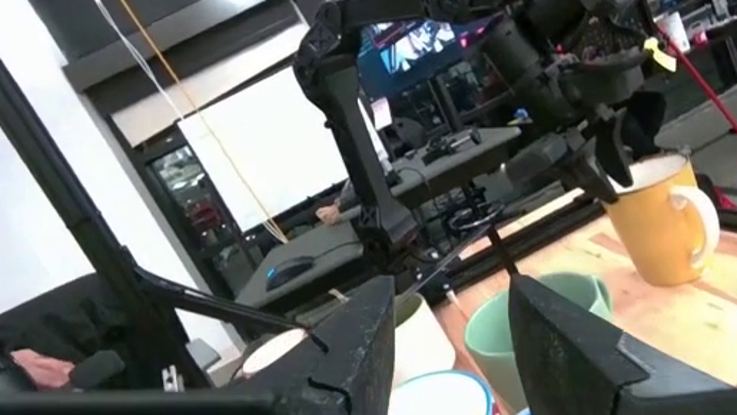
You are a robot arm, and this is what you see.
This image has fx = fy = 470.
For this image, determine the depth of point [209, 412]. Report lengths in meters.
0.036

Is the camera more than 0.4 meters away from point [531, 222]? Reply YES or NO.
YES

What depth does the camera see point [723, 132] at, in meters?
2.896

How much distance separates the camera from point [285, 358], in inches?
2.7

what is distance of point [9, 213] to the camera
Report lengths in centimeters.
263.7

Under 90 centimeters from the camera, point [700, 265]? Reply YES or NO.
YES

